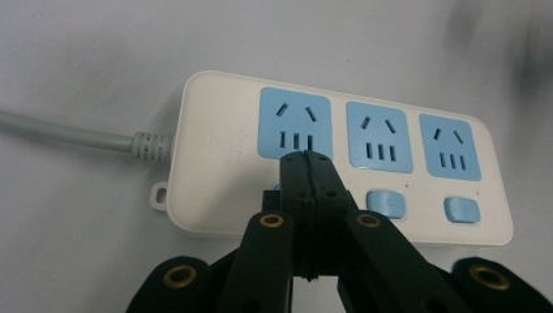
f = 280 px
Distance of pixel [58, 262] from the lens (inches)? 4.5 inches.
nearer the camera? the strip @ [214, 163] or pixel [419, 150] The strip @ [214, 163].
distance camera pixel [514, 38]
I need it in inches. 9.5 inches.
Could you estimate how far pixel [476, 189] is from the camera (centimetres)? 14.2 centimetres.
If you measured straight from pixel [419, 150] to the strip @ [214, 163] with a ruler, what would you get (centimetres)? 10.0 centimetres.
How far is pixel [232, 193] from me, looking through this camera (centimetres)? 11.3 centimetres.
